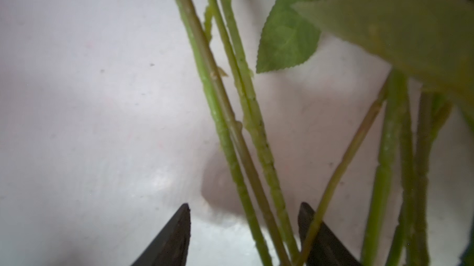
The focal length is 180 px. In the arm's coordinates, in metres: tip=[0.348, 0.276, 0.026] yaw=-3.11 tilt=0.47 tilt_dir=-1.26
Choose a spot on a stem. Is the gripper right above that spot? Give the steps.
Stem: pixel (323, 207)
Where the gripper would land: (247, 200)
Offset right in the image ≈ 0.045 m
Offset up in the image ≈ -0.001 m
Image right, in the arm's axes = (cos(yaw), sin(yaw)) = (cos(-3.11), sin(-3.11)) = (-1.000, -0.032)
Image up, in the arm's axes = (-sin(yaw), cos(yaw)) = (0.032, -1.000)
Move = offset right × image right + offset up × image up = 0.045 × (-1.000, -0.032) + (-0.001) × (0.032, -1.000) = (-0.045, 0.000) m
Target = tip + move = (0.348, 0.276) + (-0.045, 0.000) = (0.303, 0.276) m
Distance to move = √((-0.045)² + 0.000²) = 0.045 m
Lined up (within 0.02 m)? 0.045 ≥ 0.02, so no
